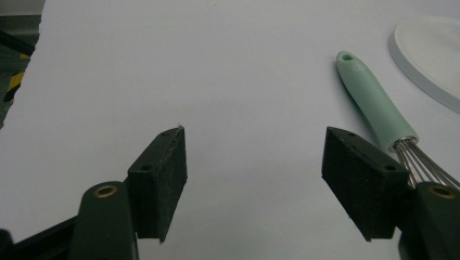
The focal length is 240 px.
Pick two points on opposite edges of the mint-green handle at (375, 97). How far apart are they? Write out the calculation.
True size ≈ 2.3 cm
Edge pixels: (361, 109), (384, 91)
Apparent size = √((384 - 361)² + (109 - 91)²) = 29 px
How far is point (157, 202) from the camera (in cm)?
6.9
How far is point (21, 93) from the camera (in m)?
0.188
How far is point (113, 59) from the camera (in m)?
0.223
